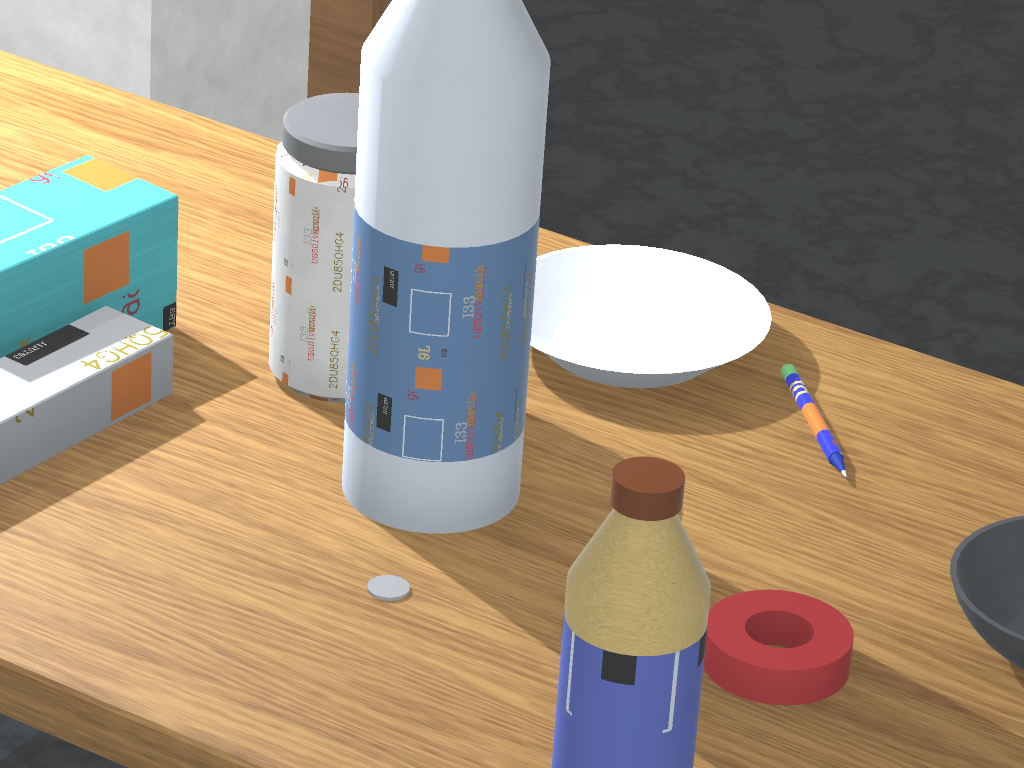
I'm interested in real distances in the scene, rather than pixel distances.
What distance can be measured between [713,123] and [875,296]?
0.429 m

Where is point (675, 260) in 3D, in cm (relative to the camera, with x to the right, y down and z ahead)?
(8.9, -6.7, 202.7)

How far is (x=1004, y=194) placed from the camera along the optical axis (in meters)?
4.054

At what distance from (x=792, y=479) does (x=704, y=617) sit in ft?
1.104

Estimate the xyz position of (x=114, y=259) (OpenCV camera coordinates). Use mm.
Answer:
(-204, -64, 1912)

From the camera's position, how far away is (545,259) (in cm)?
201.5

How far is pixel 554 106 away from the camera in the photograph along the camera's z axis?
164.74 inches

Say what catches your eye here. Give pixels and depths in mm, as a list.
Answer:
- coin [388, 587]: 1753 mm
- pen [813, 417]: 1912 mm

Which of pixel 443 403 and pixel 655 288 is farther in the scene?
pixel 655 288

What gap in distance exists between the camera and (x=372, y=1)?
4.032 m

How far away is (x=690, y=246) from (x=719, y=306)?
1.899 m

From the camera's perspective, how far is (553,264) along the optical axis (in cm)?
201.6

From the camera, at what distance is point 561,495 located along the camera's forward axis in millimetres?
1842

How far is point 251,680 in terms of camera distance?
5.515 feet

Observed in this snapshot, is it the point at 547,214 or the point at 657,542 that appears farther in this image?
the point at 547,214

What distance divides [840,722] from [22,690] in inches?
14.54

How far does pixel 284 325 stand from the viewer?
189.8 centimetres

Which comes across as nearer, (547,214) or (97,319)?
(97,319)
